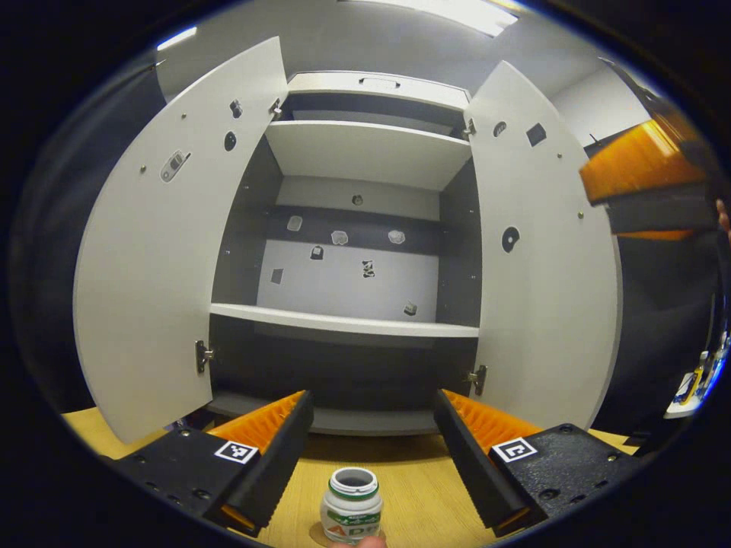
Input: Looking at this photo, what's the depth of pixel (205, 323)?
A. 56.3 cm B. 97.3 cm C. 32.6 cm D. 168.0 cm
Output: C
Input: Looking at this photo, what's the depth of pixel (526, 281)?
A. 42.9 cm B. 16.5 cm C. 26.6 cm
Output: C
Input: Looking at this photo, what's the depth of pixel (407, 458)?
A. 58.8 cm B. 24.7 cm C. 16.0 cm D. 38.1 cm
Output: D
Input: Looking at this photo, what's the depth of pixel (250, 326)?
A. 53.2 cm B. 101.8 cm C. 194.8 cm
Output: A
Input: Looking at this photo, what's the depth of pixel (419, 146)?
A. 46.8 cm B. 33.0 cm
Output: A
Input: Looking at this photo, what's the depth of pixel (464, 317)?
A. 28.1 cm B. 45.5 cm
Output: B
